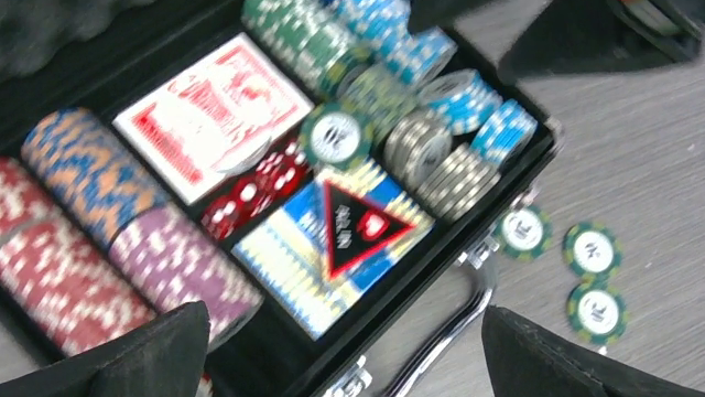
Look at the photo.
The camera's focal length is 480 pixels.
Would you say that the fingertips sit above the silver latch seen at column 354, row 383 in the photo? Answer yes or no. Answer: yes
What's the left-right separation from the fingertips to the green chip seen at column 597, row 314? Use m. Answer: 0.156 m to the right
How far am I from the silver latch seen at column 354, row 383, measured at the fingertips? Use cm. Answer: 9.6 cm
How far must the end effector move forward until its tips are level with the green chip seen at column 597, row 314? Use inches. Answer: 3.2 in
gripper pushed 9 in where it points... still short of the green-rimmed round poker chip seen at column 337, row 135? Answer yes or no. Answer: no
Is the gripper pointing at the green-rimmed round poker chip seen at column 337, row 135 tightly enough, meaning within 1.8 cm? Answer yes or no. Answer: no
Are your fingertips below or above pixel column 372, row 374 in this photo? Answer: above
